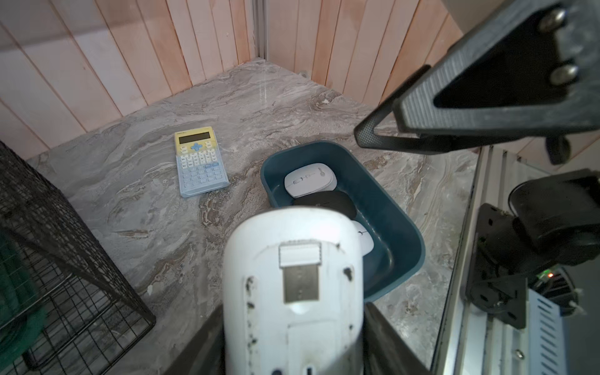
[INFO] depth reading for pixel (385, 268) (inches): 12.4
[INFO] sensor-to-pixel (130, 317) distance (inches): 10.0
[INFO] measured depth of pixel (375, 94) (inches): 24.6
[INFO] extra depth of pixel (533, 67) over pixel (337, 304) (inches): 1.2
